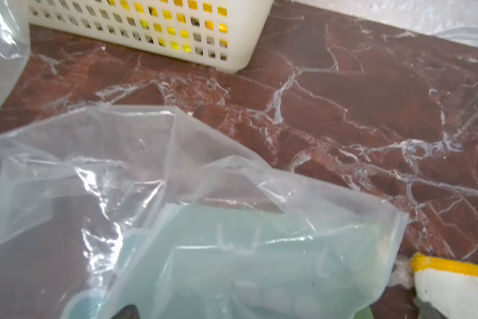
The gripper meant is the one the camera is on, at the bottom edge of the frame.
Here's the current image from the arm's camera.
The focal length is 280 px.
Looking down the gripper's axis, how far ahead of the tips is the yellow cuff at (467, 269)? I need it in millimeters. Format: JSON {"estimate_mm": 62}
Is the yellow cuff at (467, 269) located on the left relative to the gripper in this image? Format: JSON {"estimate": false}
